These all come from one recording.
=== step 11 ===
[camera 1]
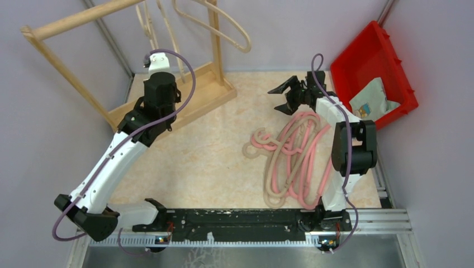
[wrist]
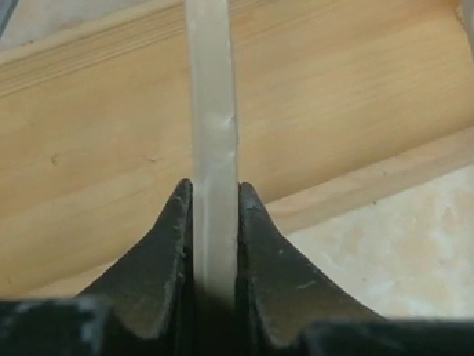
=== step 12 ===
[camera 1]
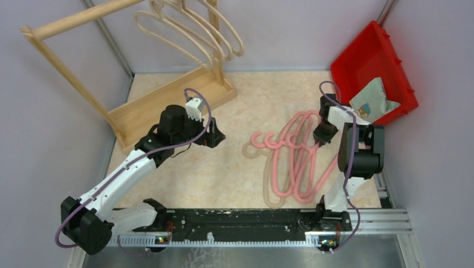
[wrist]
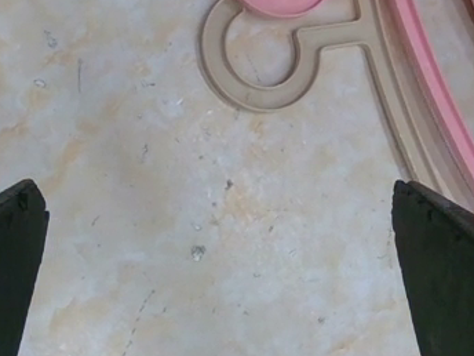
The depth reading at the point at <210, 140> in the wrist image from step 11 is 3.9 in.
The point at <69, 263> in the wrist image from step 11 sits 19.9 in from the camera.
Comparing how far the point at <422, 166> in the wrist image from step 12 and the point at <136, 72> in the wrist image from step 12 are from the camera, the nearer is the point at <136, 72> in the wrist image from step 12.
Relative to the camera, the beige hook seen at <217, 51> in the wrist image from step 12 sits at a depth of 14.0 in.
